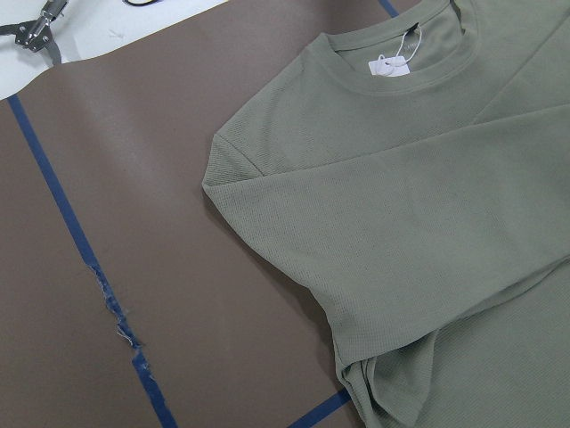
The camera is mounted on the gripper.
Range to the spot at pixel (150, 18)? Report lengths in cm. 57.5 centimeters
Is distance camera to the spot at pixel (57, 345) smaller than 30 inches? yes
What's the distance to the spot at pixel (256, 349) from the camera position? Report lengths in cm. 33.7 centimeters
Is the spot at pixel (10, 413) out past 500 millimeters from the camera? no
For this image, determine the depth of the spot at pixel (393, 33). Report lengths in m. 0.452 meters
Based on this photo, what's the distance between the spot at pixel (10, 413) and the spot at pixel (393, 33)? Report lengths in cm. 49.9 centimeters
